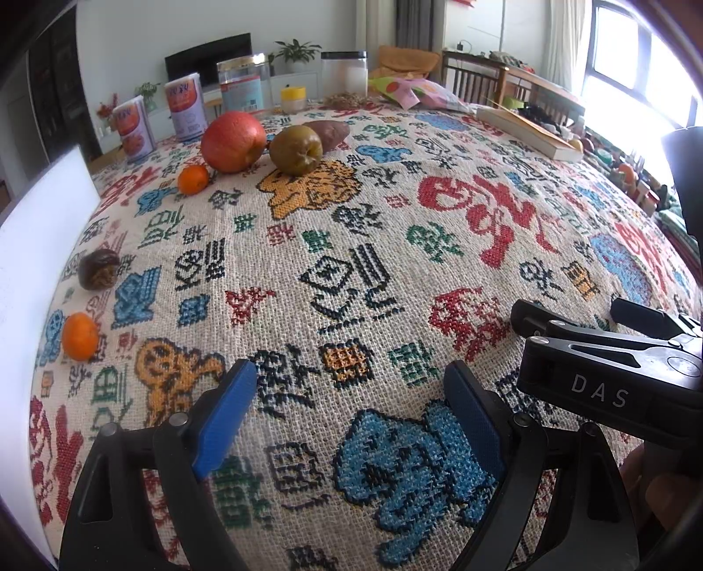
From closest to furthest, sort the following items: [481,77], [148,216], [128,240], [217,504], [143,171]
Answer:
[217,504] → [128,240] → [148,216] → [143,171] → [481,77]

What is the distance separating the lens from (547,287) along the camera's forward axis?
14.9cm

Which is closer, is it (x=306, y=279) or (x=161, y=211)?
(x=306, y=279)

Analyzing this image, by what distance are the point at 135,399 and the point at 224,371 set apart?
0.06m

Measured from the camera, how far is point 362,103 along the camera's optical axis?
1.375ft

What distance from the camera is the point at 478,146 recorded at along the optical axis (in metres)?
0.31

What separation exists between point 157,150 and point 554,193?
0.62 metres

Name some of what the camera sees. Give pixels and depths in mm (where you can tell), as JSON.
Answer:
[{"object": "patterned tablecloth", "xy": [396, 246], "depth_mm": 171}, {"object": "sweet potato", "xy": [330, 131], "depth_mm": 245}, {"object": "white board", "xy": [40, 272]}, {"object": "red apple", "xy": [233, 142], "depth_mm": 211}, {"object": "dark brown fruit", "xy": [99, 269]}, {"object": "book", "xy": [527, 130], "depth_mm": 342}]

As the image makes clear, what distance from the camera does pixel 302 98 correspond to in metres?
0.40

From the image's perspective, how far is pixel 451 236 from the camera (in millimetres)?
179

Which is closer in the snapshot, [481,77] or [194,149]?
[194,149]

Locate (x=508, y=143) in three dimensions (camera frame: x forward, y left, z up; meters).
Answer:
(0.338, -0.261, 0.240)

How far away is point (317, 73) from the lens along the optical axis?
2.04 metres

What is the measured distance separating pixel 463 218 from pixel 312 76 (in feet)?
9.23

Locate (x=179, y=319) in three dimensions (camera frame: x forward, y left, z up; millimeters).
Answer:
(136, 98, -17)

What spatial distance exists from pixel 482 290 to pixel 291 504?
0.15 metres

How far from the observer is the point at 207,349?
0.12 meters

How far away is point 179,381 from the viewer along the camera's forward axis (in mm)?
112
